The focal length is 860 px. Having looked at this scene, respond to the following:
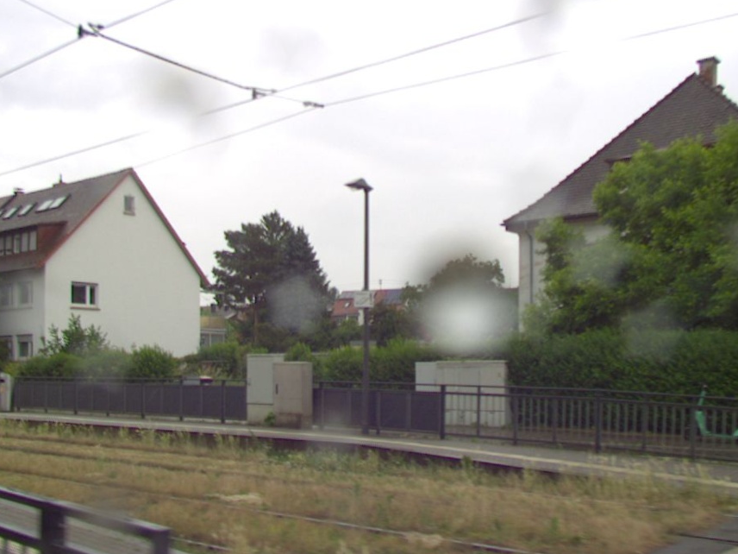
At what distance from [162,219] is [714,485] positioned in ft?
141

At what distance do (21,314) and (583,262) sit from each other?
33.2 meters

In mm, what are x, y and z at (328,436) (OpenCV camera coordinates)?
(-792, 2997, 16415)

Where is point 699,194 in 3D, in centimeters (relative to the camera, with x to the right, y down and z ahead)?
(801, -189, 2157)

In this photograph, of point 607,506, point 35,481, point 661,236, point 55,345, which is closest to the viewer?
point 607,506

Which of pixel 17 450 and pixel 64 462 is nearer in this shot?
pixel 64 462

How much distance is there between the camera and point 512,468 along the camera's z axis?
38.0 ft

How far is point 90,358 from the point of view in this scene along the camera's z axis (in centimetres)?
3609

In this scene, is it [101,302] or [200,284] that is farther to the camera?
[200,284]

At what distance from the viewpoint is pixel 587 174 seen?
34470 millimetres

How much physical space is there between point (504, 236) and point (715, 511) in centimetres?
2559

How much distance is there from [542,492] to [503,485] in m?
0.60

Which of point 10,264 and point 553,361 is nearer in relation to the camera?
point 553,361

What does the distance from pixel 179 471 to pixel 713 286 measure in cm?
1298

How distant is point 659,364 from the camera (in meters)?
18.6

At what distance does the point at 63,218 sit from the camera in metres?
48.0

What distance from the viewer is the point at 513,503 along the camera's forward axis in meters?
9.58

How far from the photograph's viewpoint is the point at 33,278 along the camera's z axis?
4433 centimetres

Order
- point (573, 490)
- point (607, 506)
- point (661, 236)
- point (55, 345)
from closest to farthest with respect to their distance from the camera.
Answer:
1. point (607, 506)
2. point (573, 490)
3. point (661, 236)
4. point (55, 345)

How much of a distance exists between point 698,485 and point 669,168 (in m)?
14.2

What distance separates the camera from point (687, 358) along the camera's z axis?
1821 centimetres

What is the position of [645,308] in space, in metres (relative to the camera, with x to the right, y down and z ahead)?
(6.30, 0.73, 20.03)

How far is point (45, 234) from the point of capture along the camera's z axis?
45586 mm
